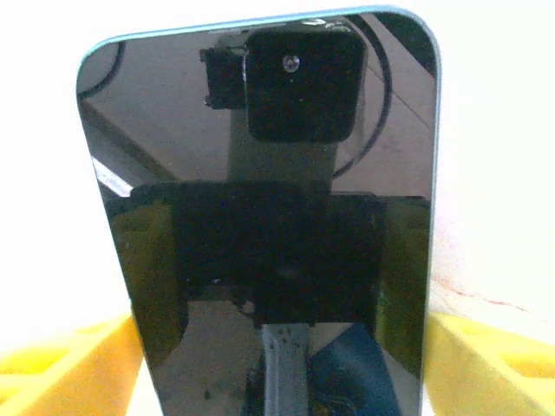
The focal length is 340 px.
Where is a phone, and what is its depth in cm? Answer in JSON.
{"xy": [263, 151], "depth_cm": 7.8}
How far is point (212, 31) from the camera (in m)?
0.07
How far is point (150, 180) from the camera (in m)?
0.08
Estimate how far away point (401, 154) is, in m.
0.08
